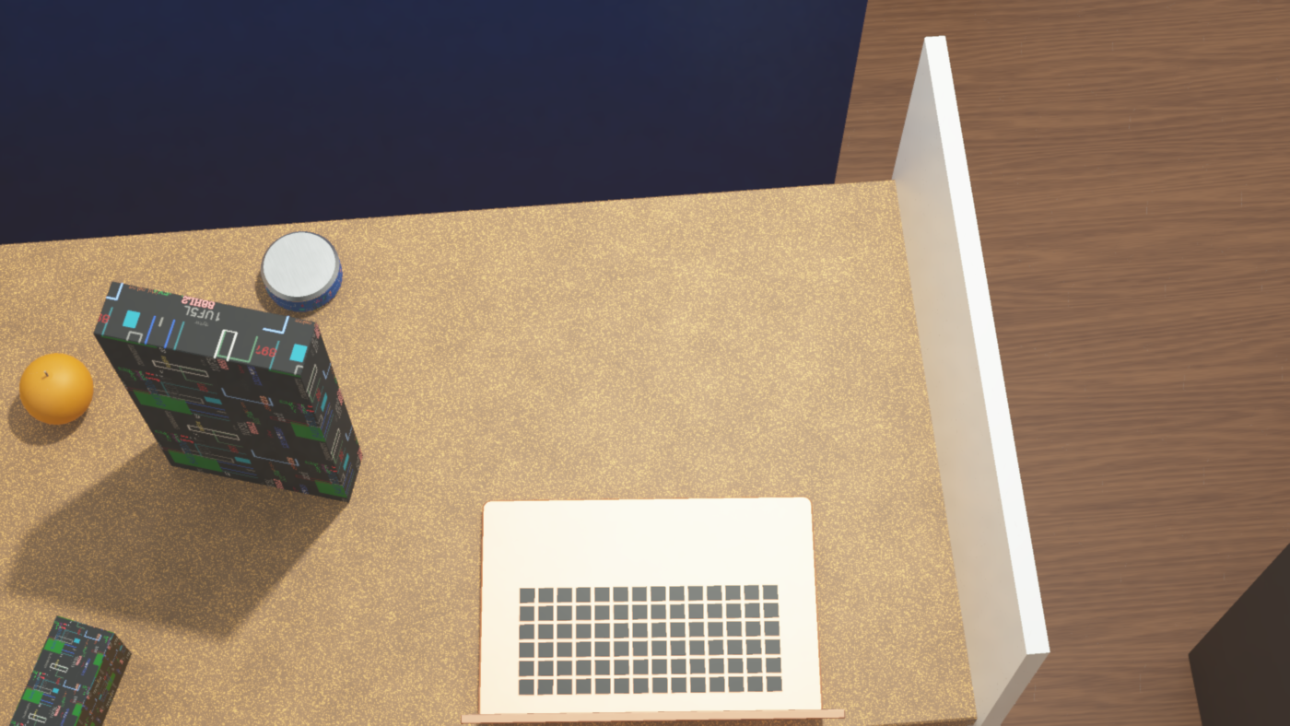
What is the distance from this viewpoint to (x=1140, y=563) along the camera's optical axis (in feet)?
9.56

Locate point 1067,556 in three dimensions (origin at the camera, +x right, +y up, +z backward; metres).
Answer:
(0.612, -0.281, -2.919)

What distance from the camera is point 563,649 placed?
202.3 cm

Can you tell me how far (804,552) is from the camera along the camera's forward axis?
6.778ft

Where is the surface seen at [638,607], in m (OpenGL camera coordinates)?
(-0.007, -0.248, -2.041)

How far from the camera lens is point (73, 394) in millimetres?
2086

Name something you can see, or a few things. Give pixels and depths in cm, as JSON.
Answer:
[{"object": "box", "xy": [232, 390], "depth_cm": 186.6}, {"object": "laptop", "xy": [649, 611], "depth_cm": 204.0}]

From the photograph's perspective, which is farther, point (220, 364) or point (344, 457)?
point (344, 457)

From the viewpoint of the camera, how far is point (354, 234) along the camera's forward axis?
2227mm

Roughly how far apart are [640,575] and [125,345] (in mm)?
571

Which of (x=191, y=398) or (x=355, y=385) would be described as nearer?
(x=191, y=398)

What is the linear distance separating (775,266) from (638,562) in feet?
1.23

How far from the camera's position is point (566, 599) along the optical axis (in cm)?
204.4

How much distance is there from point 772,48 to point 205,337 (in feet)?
3.29

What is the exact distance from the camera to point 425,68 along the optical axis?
8.299 feet

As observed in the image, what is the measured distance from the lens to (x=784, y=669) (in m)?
2.02

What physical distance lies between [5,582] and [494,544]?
501 millimetres

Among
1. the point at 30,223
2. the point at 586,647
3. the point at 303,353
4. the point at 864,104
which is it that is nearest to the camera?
the point at 303,353
